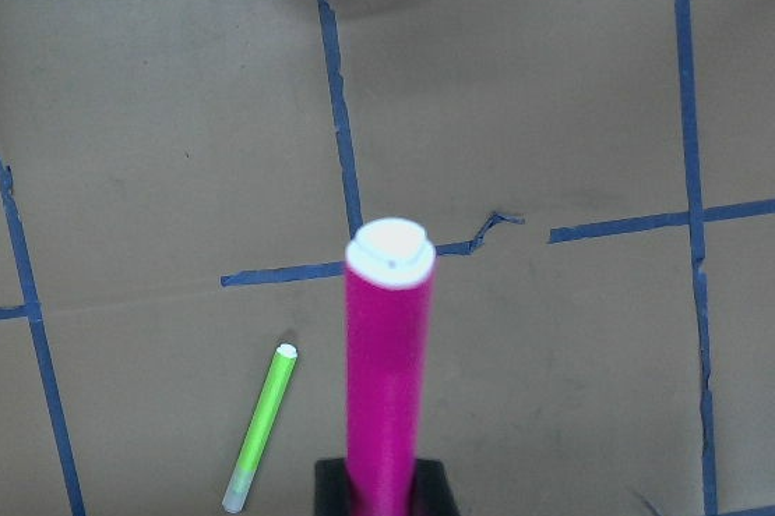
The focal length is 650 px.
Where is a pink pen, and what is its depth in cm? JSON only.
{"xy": [391, 255], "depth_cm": 11.0}
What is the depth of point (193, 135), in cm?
44.7
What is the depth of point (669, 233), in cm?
46.0
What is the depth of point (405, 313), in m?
0.113
